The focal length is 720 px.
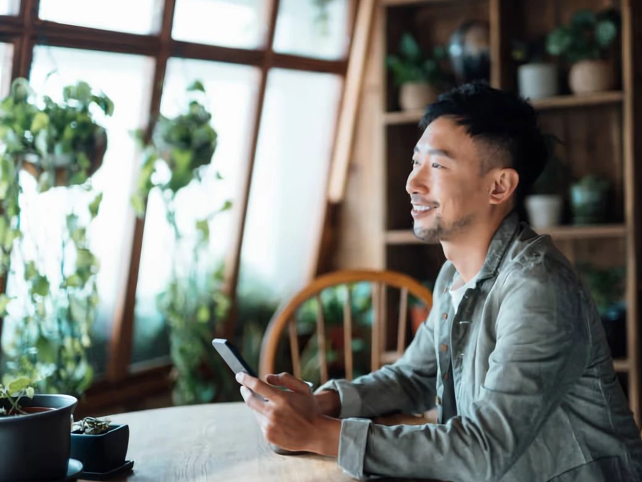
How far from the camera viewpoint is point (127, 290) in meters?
3.00

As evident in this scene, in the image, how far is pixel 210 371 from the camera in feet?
11.1

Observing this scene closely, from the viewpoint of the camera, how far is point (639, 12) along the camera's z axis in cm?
286

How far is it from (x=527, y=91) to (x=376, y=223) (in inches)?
38.9

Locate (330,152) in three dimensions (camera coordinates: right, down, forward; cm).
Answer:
(5, -46, 375)

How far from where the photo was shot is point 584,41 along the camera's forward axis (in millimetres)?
2877

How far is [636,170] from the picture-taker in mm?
2787

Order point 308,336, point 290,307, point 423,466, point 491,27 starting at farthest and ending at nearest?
point 308,336 → point 491,27 → point 290,307 → point 423,466

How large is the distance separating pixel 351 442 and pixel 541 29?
260 centimetres

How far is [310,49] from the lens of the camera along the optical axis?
3523 mm

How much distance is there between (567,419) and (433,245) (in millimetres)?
2290

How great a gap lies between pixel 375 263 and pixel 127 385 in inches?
53.1

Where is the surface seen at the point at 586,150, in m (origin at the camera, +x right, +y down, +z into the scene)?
(1.17, -0.40, 3.19)

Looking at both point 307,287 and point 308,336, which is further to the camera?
point 308,336

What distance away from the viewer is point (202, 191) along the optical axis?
3.12 meters

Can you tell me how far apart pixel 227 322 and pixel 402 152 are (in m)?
1.18

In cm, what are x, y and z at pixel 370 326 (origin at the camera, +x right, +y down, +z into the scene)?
(24, 41, 344)

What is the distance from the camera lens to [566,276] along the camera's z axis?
1339 mm

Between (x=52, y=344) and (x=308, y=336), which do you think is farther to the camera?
(x=308, y=336)

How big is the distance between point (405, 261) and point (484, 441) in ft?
7.53

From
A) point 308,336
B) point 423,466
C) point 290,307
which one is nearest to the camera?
point 423,466

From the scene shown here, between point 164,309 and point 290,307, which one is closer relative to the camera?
point 290,307

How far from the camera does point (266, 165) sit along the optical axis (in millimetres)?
3543
